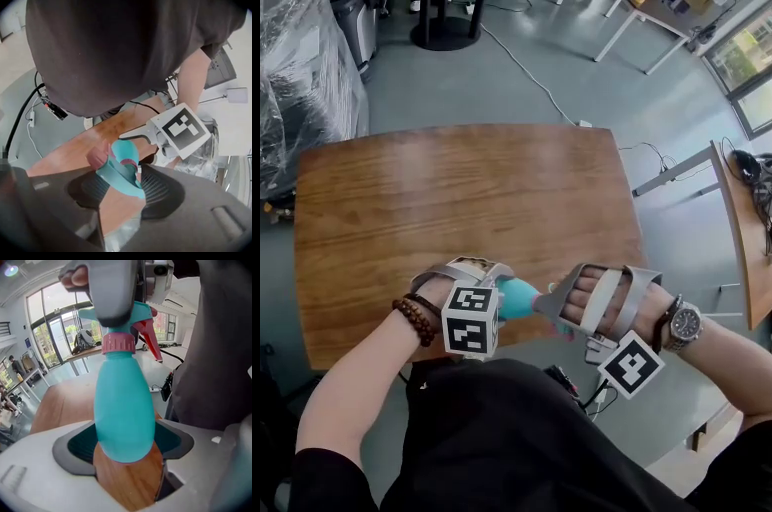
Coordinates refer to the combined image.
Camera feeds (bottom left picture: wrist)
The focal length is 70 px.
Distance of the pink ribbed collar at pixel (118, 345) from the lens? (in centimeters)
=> 7.5 centimeters
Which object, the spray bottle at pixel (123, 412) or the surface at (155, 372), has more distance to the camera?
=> the surface at (155, 372)
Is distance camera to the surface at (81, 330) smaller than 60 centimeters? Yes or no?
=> no
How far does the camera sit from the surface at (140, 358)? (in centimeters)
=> 273.0 centimeters
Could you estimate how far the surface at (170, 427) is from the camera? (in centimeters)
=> 7.3 centimeters
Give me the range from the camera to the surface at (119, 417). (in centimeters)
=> 7.6 centimeters
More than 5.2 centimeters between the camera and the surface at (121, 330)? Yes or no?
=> yes
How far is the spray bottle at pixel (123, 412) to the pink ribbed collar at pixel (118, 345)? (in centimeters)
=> 7.2 centimeters
